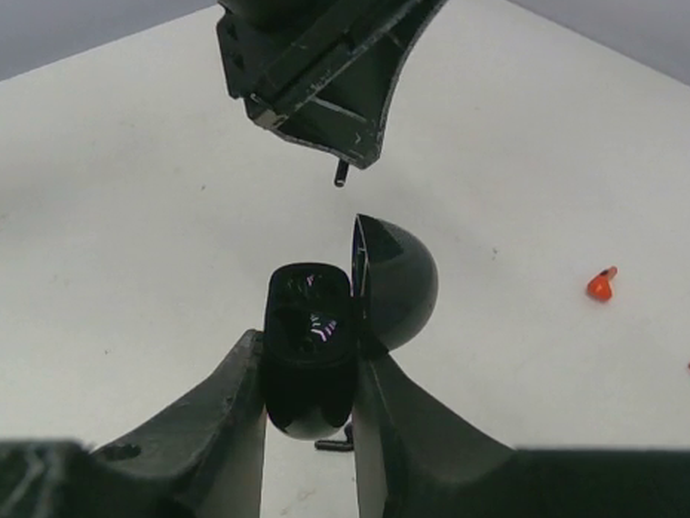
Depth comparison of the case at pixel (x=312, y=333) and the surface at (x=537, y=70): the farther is the surface at (x=537, y=70).
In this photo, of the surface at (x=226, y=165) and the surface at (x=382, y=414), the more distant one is the surface at (x=226, y=165).
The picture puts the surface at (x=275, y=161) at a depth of 49.4 cm.
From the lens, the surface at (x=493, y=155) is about 49.3 cm away.
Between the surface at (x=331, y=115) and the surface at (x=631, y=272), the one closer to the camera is the surface at (x=331, y=115).
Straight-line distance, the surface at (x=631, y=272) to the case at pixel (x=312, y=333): 34.5 cm.
